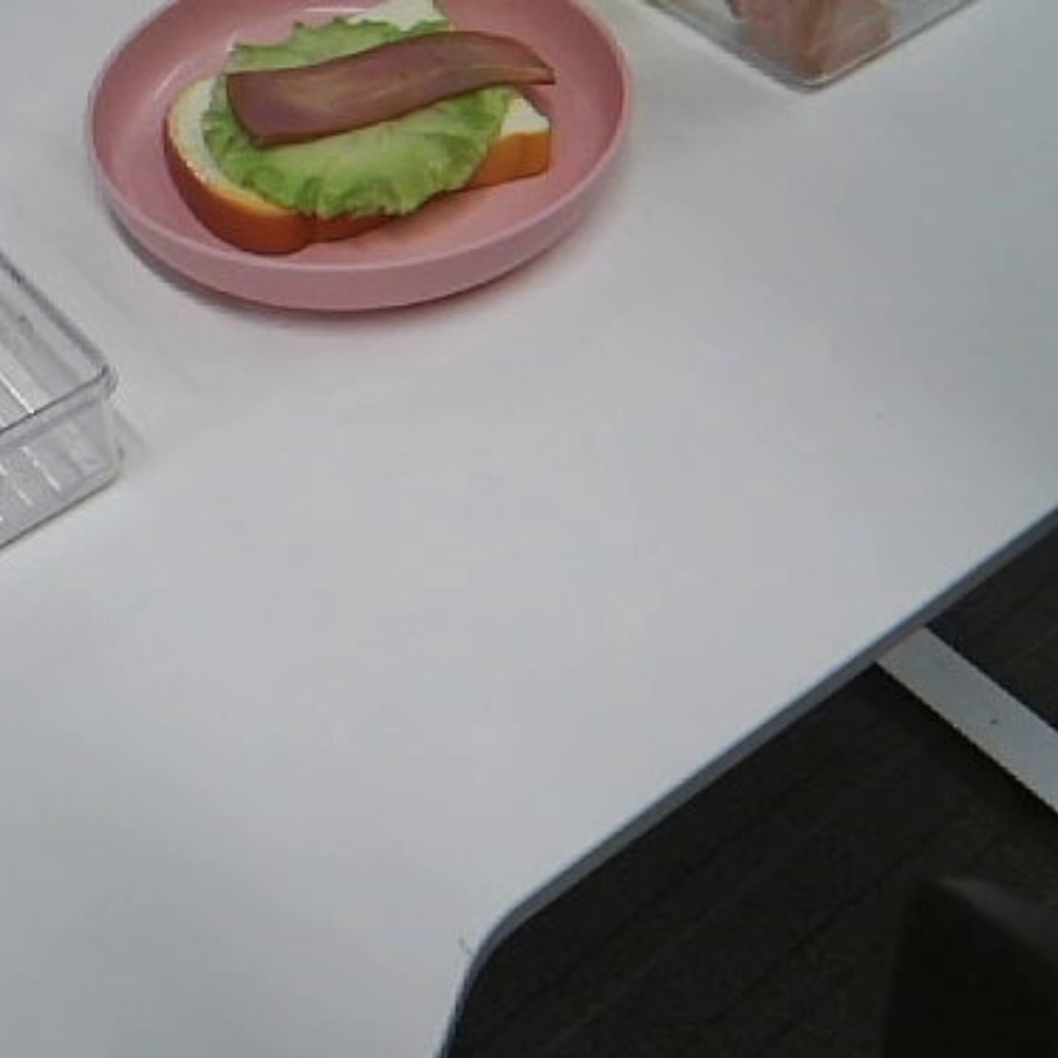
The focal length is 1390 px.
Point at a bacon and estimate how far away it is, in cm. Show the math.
Location: (369, 86)
Edges: (237, 113), (533, 51)
Span in pixels = sqrt((533 - 237)^2 + (113 - 51)^2) = 302 px
True span ≈ 11.9 cm
Distance = focal length * true span / span in pixels = 1390 * 11.9 / 302 = 54.8 cm
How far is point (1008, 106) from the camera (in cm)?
55.9
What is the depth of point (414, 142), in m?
0.52
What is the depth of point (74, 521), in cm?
46.9
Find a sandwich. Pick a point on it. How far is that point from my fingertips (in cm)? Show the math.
Where the fingertips would meet: pixel (327, 983), depth ≈ 12.1 cm
Sandwich: pixel (292, 148), depth ≈ 52.5 cm
Forward = object depth - fingertip depth = 52.5 - 12.1 = 40.4 cm
Right of the fingertips ≈ -1.3 cm
Down from the fingertips ≈ -20.7 cm
Total distance = sqrt(forward^2 + right^2 + down^2) = sqrt(40.4^2 + (-1.3)^2 + (-20.7)^2) = 45.4 cm
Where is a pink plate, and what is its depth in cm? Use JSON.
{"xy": [468, 239], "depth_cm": 52.5}
